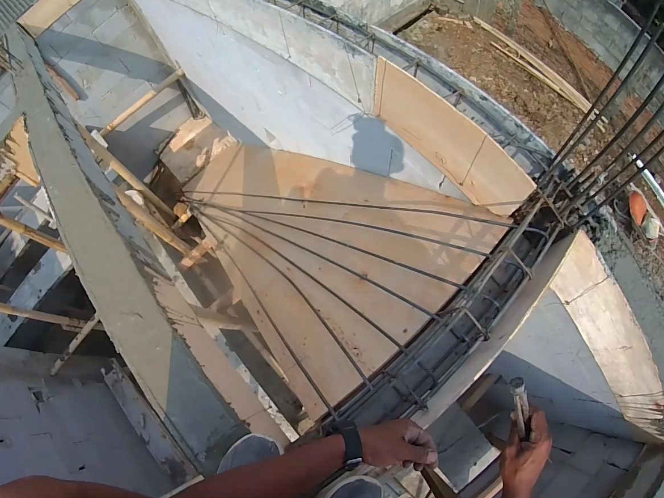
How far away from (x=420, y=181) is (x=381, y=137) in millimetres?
193

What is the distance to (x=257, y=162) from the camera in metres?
2.292

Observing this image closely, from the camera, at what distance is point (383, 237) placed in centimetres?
105.2

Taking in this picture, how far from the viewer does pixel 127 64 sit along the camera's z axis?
92.35 inches

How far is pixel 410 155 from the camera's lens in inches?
41.77

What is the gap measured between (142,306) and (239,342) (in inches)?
56.52

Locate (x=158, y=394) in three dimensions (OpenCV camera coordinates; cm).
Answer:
(-33.0, 29.0, 58.2)

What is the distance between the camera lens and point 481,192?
2.904ft

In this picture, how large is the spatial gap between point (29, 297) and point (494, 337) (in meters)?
3.000

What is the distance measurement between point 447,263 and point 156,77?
3.020 metres

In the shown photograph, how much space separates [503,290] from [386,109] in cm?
59.1

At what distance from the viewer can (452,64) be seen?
4764mm

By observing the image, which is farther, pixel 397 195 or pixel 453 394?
pixel 397 195

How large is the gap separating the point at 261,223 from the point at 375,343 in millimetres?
930

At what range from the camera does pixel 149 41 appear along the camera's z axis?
2.295 metres

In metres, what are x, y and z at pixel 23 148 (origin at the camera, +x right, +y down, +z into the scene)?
(-1.235, -0.448, 0.970)

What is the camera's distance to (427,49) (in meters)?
4.968

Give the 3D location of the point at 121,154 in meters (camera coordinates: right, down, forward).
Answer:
(-2.108, -1.016, 3.016)

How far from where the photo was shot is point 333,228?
1.232 meters
